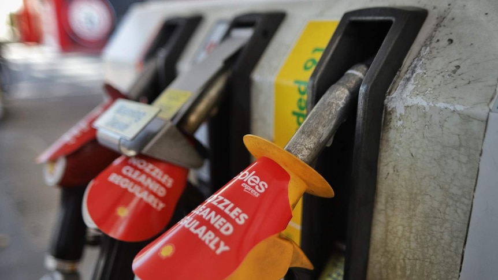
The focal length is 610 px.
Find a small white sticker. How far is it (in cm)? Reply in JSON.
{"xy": [126, 118], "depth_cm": 70.3}
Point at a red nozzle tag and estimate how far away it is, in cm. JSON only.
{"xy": [134, 197], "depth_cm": 64.2}
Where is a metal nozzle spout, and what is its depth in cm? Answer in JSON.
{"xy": [327, 115], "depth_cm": 57.5}
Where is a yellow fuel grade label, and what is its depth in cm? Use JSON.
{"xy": [297, 94], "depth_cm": 68.5}
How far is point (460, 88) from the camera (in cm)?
54.4
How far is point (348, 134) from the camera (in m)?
0.645
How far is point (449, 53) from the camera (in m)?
0.569
